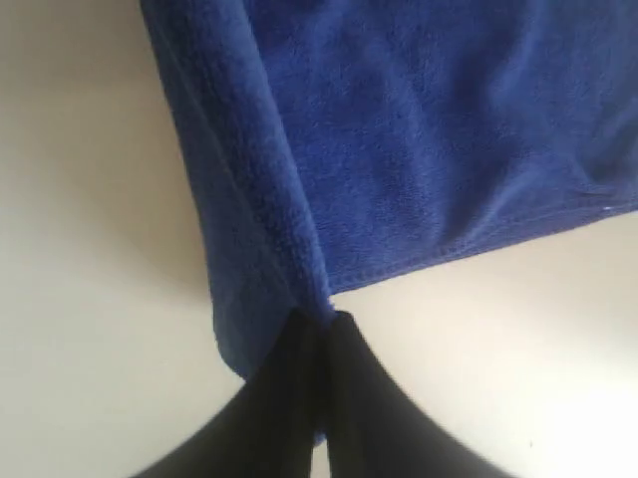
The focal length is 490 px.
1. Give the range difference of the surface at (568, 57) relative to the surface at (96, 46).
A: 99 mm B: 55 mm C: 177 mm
B: 55 mm
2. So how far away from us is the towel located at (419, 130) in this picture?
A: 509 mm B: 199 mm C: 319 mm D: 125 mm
B: 199 mm
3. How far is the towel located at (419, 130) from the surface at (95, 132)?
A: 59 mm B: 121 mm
B: 121 mm
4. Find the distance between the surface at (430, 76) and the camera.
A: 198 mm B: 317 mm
A: 198 mm
